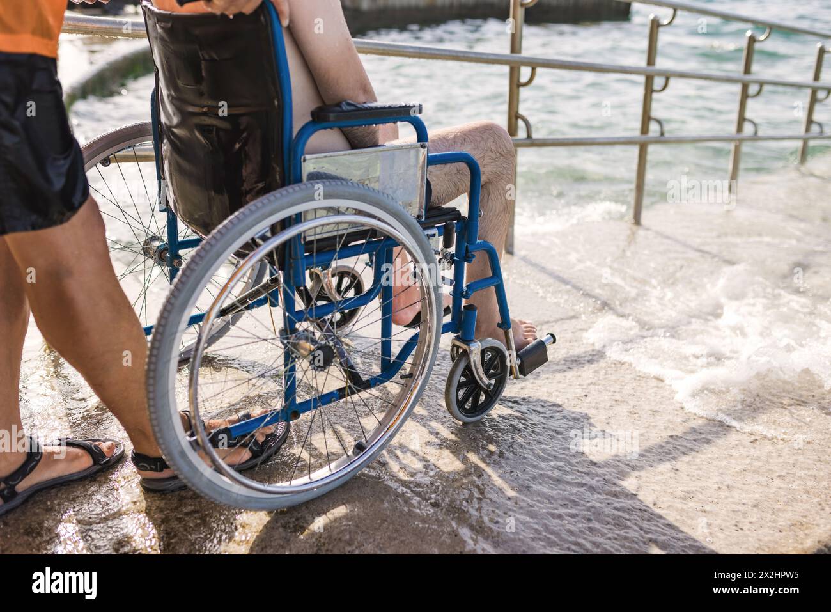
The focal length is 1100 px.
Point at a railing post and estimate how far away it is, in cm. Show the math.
Position in the image: (645, 119)
Edges: (636, 224), (655, 15)
Span in pixels = sqrt((655 - 636)**2 + (224 - 15)**2) = 210 px
Actual span ~ 72.4 cm
Distance from the camera = focal length * actual span / span in pixels = 1100 * 72.4 / 210 = 379.2 cm
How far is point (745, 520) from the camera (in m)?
2.02
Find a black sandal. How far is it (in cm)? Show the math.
Position in the image: (216, 442)
Edges: (140, 481), (287, 433)
Span in pixels = sqrt((287 - 140)**2 + (481 - 433)**2) = 155 px
Actual span ~ 28.1 cm
Distance from the camera = focal length * actual span / span in pixels = 1100 * 28.1 / 155 = 199.4 cm
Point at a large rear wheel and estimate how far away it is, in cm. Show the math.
Position in the image: (296, 343)
Edges: (209, 497), (381, 196)
Span in pixels = sqrt((381 - 209)**2 + (497 - 196)**2) = 347 px
Actual span ~ 62.7 cm
Distance from the camera = focal length * actual span / span in pixels = 1100 * 62.7 / 347 = 198.8 cm
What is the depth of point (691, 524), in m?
2.00
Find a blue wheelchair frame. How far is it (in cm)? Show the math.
Position in the image: (367, 248)
Edges: (155, 94), (510, 357)
Span in pixels = sqrt((510 - 155)**2 + (357 - 94)**2) = 442 px
Actual span ~ 79.9 cm
Distance from the camera = focal length * actual span / span in pixels = 1100 * 79.9 / 442 = 198.8 cm
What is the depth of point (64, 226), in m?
1.81
